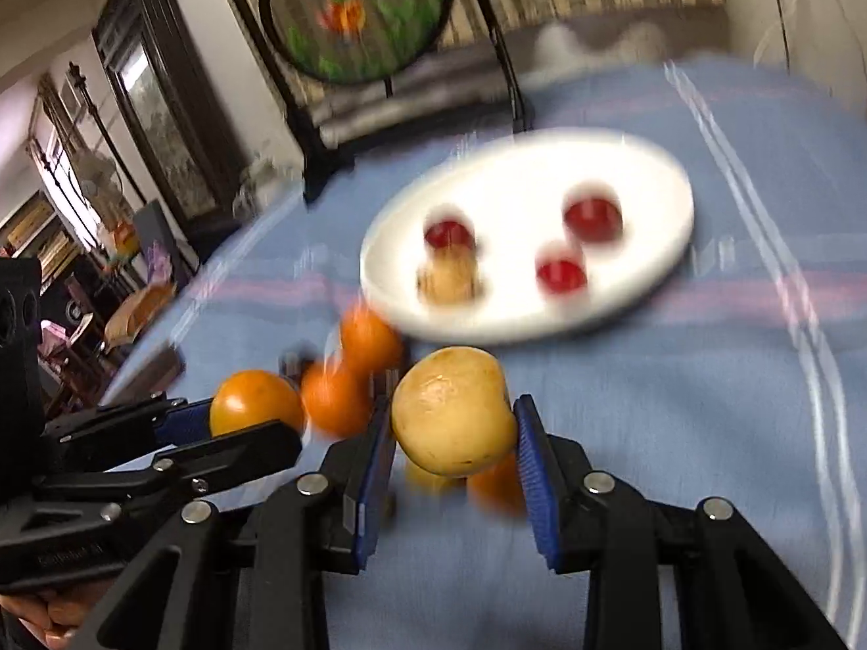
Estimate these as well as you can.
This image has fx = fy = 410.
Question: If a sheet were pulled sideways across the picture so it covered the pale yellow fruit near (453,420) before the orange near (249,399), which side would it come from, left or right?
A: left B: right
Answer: B

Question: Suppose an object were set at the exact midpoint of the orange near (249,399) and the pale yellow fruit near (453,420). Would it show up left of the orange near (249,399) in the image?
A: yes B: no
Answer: B

